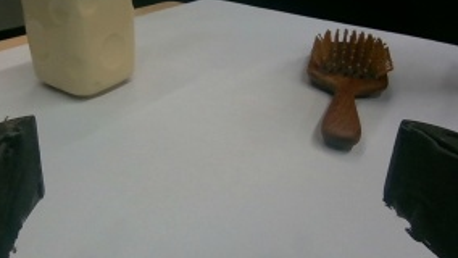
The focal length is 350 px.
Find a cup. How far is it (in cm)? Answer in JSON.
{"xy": [79, 29], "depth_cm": 29.4}
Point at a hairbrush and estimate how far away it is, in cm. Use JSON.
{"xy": [345, 73], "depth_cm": 36.9}
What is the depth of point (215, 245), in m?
0.193
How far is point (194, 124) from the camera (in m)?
0.302
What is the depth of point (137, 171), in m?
0.245
